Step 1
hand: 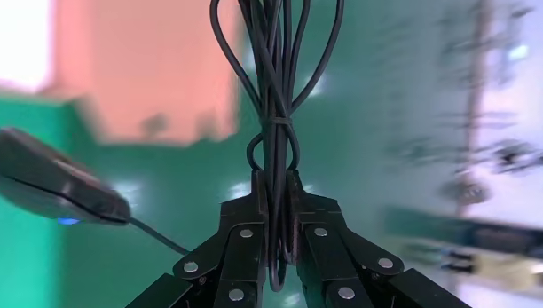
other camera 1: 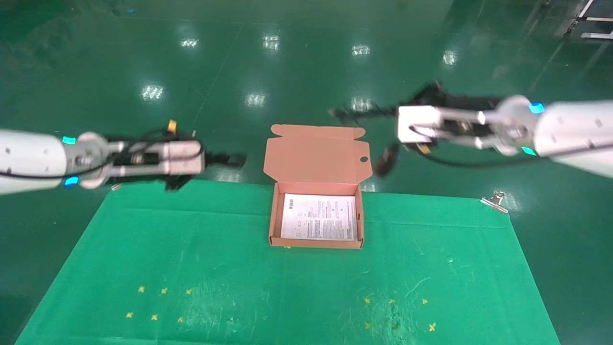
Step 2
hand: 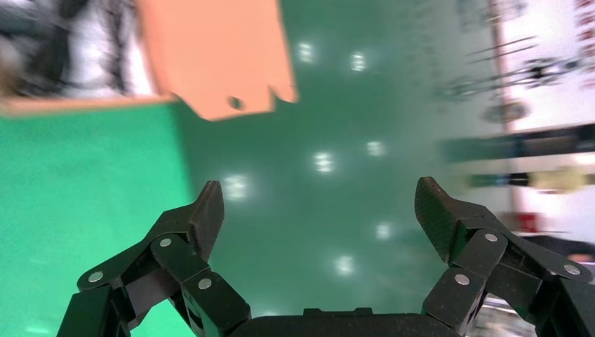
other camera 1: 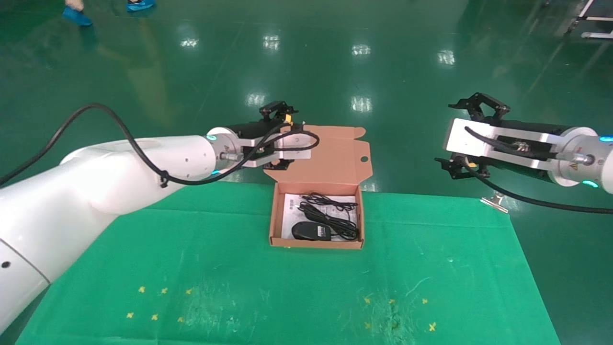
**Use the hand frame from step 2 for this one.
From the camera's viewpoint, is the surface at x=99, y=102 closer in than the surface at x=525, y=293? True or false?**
False

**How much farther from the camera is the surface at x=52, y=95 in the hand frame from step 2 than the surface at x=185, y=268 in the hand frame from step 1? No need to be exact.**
233 mm

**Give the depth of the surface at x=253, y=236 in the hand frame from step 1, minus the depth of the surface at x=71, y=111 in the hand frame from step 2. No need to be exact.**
-233 mm

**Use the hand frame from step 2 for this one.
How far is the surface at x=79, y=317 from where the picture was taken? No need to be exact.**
Approximately 74 mm

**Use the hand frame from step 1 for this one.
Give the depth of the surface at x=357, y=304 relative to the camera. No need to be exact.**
Approximately 84 mm

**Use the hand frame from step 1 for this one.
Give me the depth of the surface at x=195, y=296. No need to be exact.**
Approximately 94 mm

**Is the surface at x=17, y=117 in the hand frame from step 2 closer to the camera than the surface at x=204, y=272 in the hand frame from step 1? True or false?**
False

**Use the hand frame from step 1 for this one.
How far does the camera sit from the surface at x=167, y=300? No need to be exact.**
Approximately 86 mm

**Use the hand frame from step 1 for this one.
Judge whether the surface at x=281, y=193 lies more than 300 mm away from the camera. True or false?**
False

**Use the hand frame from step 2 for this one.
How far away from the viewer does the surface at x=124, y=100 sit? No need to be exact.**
Approximately 382 mm

